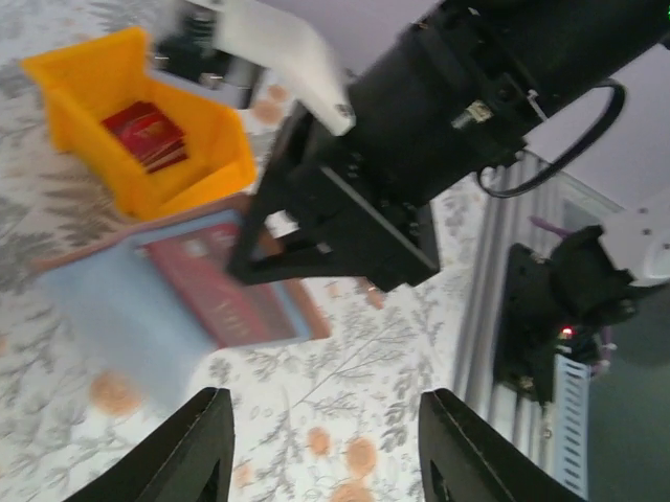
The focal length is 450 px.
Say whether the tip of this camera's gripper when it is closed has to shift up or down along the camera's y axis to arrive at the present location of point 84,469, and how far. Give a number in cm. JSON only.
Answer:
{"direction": "down", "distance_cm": 11.5}

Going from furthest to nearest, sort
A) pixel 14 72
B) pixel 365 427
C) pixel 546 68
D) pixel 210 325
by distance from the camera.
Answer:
pixel 14 72 → pixel 365 427 → pixel 210 325 → pixel 546 68

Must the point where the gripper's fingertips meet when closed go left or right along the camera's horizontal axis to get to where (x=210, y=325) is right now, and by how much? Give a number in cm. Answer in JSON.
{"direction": "left", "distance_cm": 7.1}

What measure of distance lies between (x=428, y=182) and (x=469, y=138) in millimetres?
21

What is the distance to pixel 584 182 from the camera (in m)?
0.737

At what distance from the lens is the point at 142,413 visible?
0.333 metres

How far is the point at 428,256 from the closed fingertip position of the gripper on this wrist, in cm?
8.5

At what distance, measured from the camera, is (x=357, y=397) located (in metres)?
0.407

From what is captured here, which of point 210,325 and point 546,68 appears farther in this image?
point 210,325

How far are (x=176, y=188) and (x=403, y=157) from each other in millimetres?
339

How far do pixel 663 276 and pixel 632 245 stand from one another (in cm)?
3.5

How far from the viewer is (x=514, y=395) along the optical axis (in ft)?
1.556

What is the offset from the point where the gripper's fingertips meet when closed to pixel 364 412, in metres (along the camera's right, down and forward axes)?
(0.028, 0.109, 0.308)

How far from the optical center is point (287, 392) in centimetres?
38.4

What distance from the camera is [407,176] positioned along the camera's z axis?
164mm

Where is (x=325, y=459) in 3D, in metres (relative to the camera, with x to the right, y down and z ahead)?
(-0.008, 0.170, 0.368)

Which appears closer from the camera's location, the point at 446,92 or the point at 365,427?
the point at 446,92

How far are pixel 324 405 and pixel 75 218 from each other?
27.2 centimetres

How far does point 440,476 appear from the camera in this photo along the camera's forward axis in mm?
86

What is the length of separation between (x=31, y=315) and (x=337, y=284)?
26.6 cm

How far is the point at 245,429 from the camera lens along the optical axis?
1.168ft

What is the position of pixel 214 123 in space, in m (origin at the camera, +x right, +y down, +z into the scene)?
(-0.117, -0.123, 0.433)

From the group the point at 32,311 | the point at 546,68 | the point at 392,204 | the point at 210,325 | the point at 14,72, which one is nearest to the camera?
the point at 546,68

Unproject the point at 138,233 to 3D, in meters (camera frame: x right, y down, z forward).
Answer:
(-0.101, -0.009, 0.229)

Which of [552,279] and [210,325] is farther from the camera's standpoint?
[552,279]

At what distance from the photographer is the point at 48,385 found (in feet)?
1.042

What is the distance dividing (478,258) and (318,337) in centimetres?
36.2
